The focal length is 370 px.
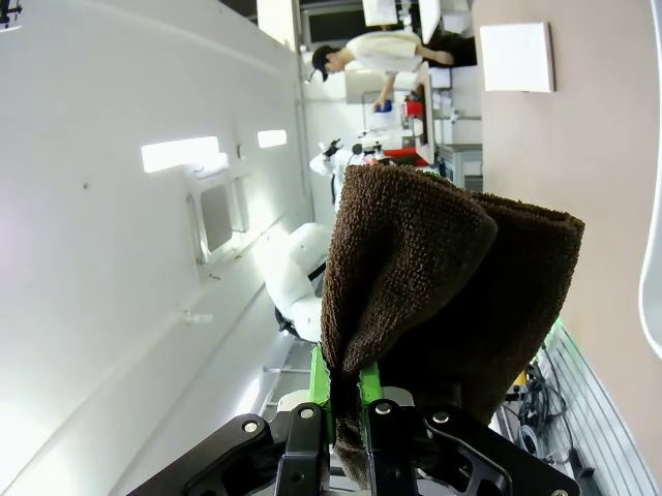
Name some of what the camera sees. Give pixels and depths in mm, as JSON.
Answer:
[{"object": "cloth", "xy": [445, 280], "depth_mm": 115}]

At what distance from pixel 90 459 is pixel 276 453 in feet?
6.698

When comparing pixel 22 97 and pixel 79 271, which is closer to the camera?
pixel 22 97

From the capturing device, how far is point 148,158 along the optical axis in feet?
6.871

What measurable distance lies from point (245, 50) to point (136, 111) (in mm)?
1992

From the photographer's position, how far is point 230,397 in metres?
2.939

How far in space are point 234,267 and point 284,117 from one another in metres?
2.297

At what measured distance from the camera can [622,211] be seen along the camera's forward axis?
314 millimetres

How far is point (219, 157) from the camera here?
3.037 metres

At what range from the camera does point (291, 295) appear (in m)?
0.913

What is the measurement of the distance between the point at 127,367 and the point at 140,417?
32.6cm

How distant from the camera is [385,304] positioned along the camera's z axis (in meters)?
0.123

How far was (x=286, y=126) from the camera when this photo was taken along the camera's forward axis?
15.136 feet

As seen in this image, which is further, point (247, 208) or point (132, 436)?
point (247, 208)

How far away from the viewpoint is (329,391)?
0.368 ft

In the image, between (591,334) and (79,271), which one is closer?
(591,334)

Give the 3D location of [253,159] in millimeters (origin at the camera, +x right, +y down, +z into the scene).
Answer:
(-787, -976, 3723)

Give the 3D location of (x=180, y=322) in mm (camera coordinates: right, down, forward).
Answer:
(-1019, 460, 2391)
